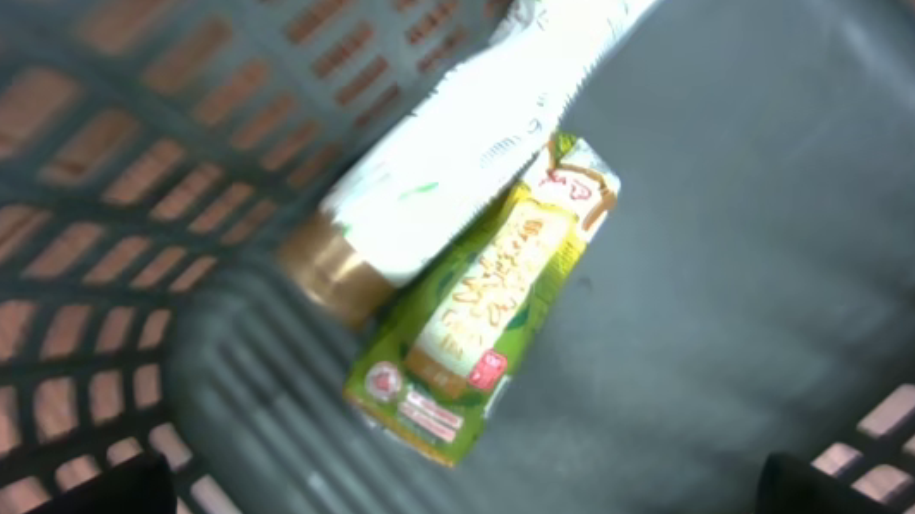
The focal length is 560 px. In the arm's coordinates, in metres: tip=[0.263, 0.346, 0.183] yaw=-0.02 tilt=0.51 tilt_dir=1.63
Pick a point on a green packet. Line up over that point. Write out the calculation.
Green packet: pixel (436, 370)
Where the gripper would land: (463, 394)
Offset right in the image: about -0.010 m
Offset up in the image: about 0.009 m
Image right, in the arm's axes = (cos(yaw), sin(yaw)) = (cos(-0.02), sin(-0.02)) = (1.000, -0.020)
Image up, in the arm's axes = (-sin(yaw), cos(yaw)) = (0.020, 1.000)
Move = offset right * image right + offset up * image up = -0.010 * (1.000, -0.020) + 0.009 * (0.020, 1.000) = (-0.010, 0.009) m
Target = tip + move = (0.263, 0.346) + (-0.010, 0.009) = (0.253, 0.355) m
Distance to move = sqrt((-0.010)^2 + 0.009^2) = 0.013 m
Lined up already (within 0.02 m)? 0.013 < 0.02, so yes
